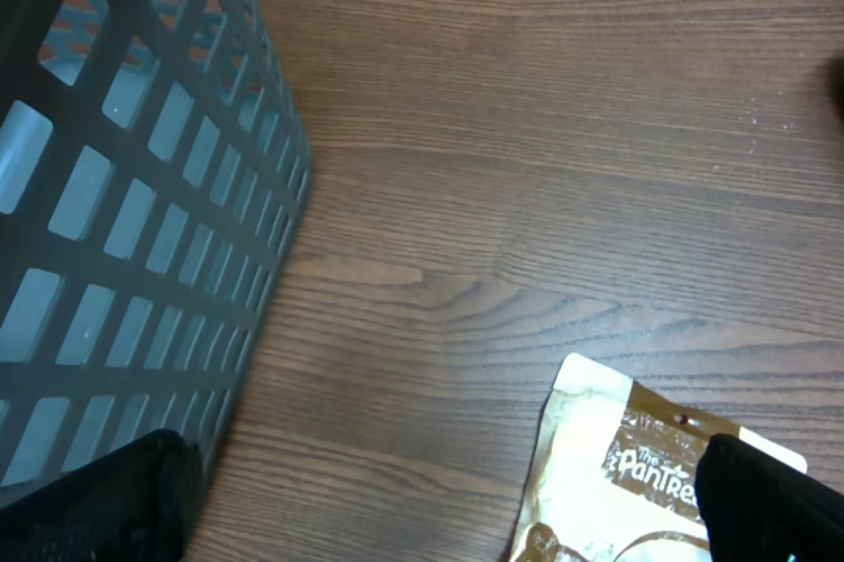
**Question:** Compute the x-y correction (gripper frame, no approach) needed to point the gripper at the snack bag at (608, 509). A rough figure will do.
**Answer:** Right by 106 mm / down by 185 mm

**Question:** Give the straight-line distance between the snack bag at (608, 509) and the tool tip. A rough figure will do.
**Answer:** 256 mm

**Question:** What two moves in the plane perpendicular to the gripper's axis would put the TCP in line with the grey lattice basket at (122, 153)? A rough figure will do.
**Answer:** Left by 100 mm / up by 38 mm

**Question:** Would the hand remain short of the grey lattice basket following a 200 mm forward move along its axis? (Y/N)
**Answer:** N

